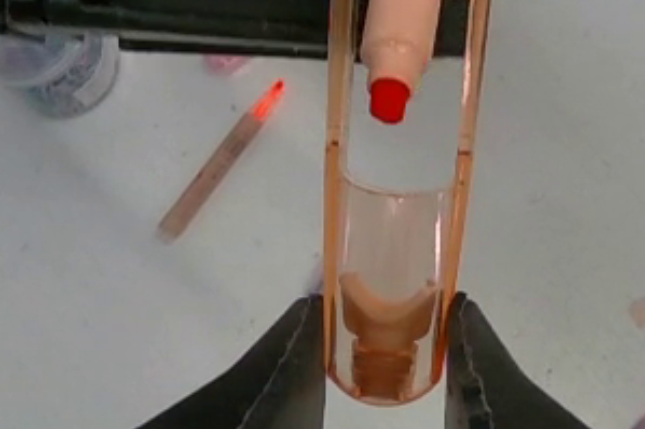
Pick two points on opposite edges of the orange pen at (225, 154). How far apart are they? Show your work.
Physical size ≈ 10.4 cm
Edge pixels: (163, 237), (281, 81)
Size in pixels = √((281 − 163)² + (237 − 81)²) = 196 px
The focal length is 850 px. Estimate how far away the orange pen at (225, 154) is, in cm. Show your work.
Depth = focal length × physical size ÷ size in pixels = 850 × 10.4 ÷ 196 = 45.1 cm
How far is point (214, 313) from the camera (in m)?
0.433
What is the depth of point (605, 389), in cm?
41.8
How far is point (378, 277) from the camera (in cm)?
13.7
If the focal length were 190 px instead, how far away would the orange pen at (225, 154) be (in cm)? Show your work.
Depth = focal length × physical size ÷ size in pixels = 190 × 10.4 ÷ 196 = 10.1 cm
